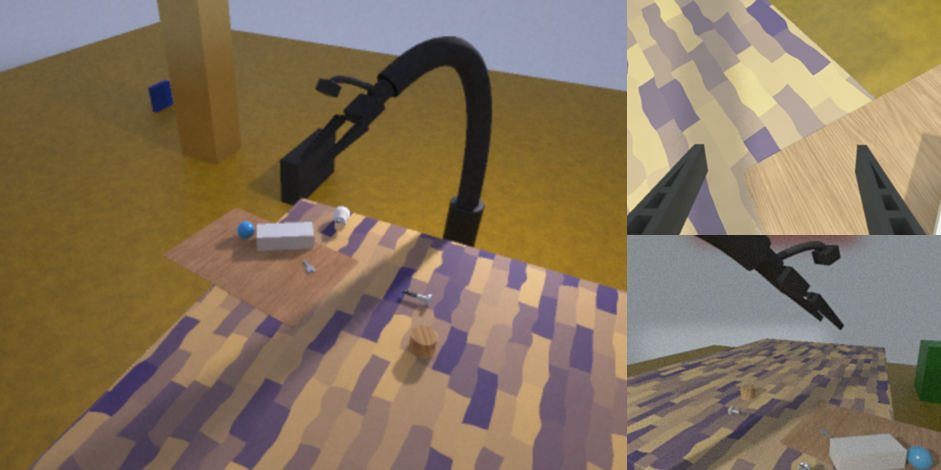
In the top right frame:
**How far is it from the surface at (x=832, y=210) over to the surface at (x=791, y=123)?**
14.2 centimeters.

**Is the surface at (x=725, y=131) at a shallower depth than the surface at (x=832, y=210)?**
Nope.

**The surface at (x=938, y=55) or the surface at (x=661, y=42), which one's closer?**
The surface at (x=661, y=42).

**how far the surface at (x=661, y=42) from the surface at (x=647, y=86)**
11.3 centimeters.

